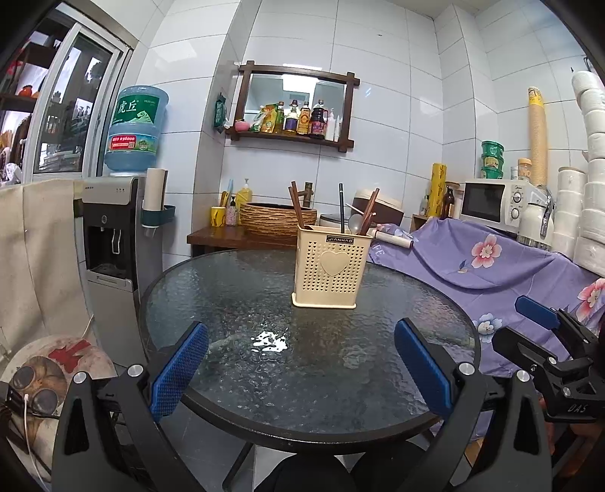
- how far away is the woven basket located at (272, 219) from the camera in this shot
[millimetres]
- That's 986 mm.
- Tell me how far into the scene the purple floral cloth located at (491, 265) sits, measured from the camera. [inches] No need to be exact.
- Roughly 28 in from the viewpoint.
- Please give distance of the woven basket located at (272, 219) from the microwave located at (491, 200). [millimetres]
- They're about 1073 mm apart.
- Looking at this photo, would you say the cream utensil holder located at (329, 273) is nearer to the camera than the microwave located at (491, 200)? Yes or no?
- yes
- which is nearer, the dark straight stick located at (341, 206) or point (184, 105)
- That would be the dark straight stick located at (341, 206).
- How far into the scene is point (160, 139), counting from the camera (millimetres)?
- Roughly 871 mm.
